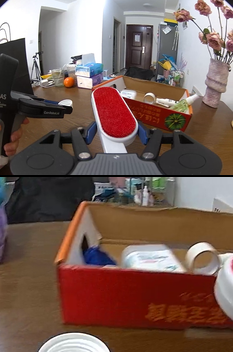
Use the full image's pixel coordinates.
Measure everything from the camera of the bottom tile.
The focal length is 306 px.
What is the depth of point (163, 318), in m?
0.300
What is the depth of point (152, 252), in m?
0.365
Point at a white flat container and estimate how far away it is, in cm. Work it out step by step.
Pixel: (147, 257)
Endpoints: (121, 256), (177, 258)
Size in pixels = sqrt((177 - 121)^2 + (258 - 256)^2) = 56 px
Actual size ≈ 7.0 cm
Distance from the camera = focal length * actual size / size in pixels = 306 * 7.0 / 56 = 38.2 cm
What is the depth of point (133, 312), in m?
0.300
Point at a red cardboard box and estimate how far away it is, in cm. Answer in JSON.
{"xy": [138, 299], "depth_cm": 29.1}
